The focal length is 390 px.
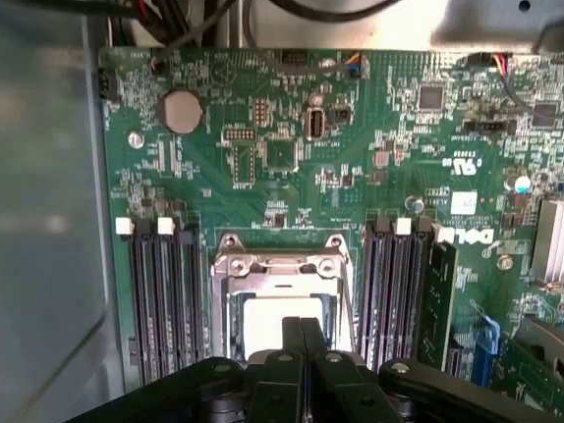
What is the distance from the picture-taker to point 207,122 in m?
0.192

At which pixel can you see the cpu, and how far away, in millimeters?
(270,320), 207 millimeters

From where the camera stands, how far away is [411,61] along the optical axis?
188 mm

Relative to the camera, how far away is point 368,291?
210 mm

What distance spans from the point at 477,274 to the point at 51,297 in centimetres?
20.9

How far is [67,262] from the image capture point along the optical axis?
0.164 m

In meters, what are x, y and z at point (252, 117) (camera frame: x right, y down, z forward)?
(-0.015, -0.047, 0.192)

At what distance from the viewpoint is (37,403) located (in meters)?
0.142

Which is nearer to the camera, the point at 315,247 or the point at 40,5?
the point at 40,5

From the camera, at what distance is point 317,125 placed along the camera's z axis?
0.594ft

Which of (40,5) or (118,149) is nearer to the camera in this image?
(40,5)

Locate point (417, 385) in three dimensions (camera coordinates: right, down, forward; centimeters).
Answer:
(3.2, 4.2, 9.3)

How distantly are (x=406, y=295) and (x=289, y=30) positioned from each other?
15.2cm

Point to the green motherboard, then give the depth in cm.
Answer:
[350,166], 19.8 cm

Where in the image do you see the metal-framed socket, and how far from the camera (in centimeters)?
(277,263), 20.2 centimeters

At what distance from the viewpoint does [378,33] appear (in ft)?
0.646

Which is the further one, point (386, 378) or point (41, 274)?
point (41, 274)

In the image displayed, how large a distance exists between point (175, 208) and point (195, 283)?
4.2 centimetres

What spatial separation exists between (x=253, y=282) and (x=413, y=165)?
0.335ft

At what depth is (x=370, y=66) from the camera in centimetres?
18.8
